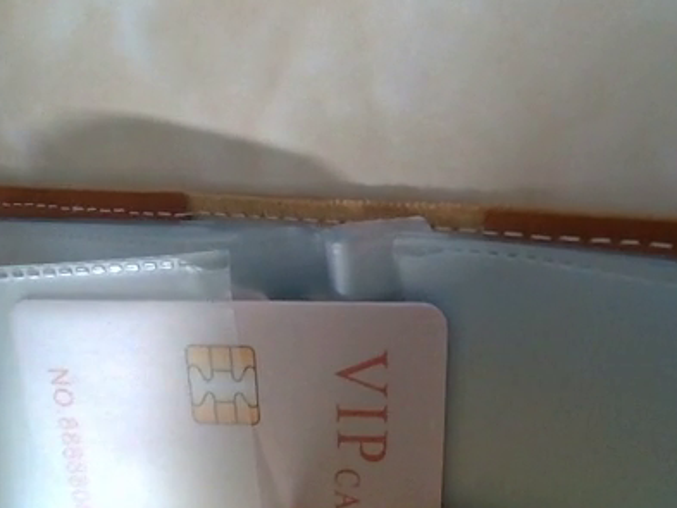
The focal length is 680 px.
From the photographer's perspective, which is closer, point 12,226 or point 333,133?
point 333,133

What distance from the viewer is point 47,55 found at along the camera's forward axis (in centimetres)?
10.6

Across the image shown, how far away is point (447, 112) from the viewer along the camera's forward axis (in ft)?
0.253

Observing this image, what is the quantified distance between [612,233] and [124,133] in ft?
0.231

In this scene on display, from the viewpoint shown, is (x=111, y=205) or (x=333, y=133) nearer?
(x=333, y=133)

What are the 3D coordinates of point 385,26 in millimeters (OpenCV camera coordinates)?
(5, -26, 78)

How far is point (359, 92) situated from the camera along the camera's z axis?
82mm

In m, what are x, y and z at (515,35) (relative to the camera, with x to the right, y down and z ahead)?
(0.019, -0.023, 0.071)

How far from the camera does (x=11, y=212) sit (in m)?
0.118

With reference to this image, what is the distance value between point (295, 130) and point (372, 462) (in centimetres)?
4.4

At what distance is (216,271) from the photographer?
3.34 inches

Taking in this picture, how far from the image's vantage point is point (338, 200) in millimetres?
88

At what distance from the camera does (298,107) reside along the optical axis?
87mm

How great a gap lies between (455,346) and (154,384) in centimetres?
3.9

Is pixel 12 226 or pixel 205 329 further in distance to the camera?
pixel 12 226

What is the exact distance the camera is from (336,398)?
0.084 meters

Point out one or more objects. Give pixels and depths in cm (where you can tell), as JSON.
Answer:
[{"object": "clear sleeve", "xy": [83, 386]}, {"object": "pale credit card", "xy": [359, 386], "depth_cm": 8.3}]
